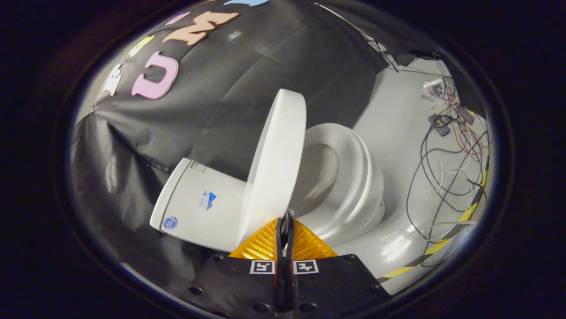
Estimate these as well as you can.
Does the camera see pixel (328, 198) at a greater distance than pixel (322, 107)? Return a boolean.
False
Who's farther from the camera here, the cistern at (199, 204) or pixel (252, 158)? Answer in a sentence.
It would be pixel (252, 158).
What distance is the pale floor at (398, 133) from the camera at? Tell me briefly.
About 0.431 metres.
